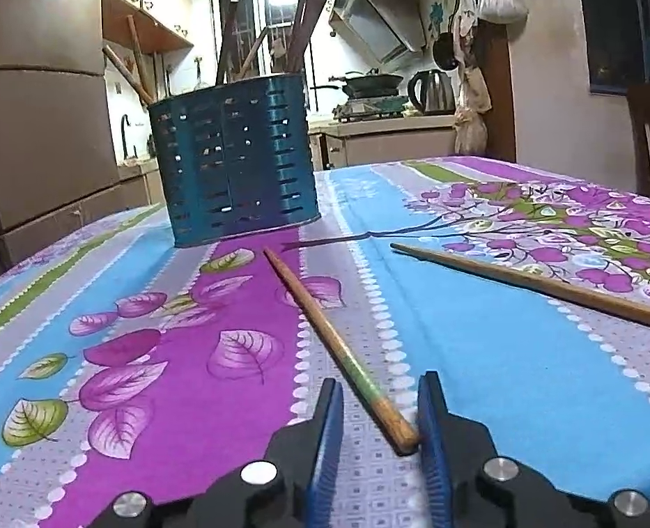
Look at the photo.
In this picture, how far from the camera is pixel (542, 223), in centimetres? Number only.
28.3
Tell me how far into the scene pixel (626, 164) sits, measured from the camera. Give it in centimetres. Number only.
138.0
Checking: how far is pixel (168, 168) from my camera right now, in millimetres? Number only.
370
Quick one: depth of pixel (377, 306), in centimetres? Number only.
19.9
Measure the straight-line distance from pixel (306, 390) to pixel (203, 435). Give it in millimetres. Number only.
40
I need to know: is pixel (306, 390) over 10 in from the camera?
No
